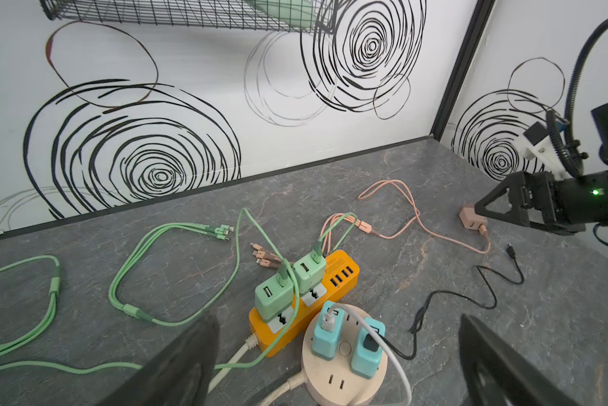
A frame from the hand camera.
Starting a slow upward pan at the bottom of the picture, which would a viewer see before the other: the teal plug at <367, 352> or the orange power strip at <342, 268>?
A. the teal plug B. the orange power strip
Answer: A
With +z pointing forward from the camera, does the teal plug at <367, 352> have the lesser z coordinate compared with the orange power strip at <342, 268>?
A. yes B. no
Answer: A
